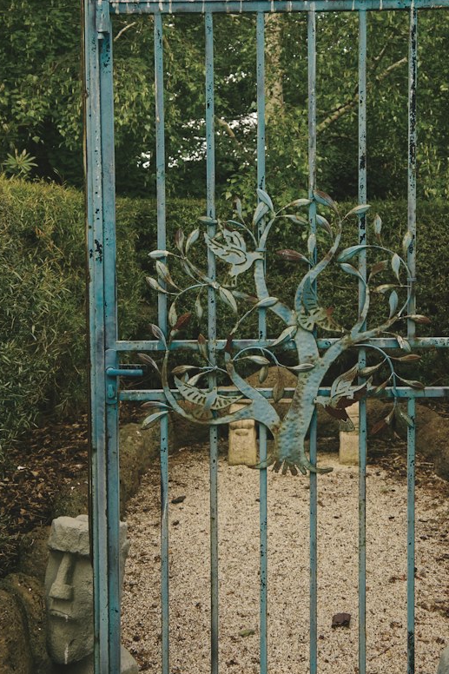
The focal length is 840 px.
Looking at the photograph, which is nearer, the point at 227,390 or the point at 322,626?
the point at 227,390

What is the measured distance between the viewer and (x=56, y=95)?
29.9 feet

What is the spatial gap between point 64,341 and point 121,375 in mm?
3429

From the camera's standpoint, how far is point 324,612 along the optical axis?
4.10 meters

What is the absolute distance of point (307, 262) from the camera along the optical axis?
2.71 metres

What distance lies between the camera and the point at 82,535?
3.00 metres

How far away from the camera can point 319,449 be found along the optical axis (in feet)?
24.3

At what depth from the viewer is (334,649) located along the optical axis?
147 inches

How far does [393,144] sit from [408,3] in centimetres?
654

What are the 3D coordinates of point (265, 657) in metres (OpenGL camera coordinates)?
(0.14, -1.07, -2.80)

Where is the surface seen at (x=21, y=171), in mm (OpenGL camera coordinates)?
(-1987, 1626, -8454)

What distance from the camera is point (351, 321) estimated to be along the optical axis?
27.8ft

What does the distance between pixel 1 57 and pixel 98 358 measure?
747 centimetres

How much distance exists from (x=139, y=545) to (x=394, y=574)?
61.5 inches

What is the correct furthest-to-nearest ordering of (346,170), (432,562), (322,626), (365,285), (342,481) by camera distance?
(346,170) → (342,481) → (432,562) → (322,626) → (365,285)

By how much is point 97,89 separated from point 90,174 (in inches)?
10.9

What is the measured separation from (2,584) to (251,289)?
5.66 m

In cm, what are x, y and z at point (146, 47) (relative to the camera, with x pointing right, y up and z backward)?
(-89, 333, -977)

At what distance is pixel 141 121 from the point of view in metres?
9.08

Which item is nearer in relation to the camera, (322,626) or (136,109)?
(322,626)

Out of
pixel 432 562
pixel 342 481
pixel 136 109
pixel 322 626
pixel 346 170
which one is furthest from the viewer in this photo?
pixel 346 170

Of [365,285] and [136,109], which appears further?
[136,109]

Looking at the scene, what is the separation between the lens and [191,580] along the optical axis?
456 cm
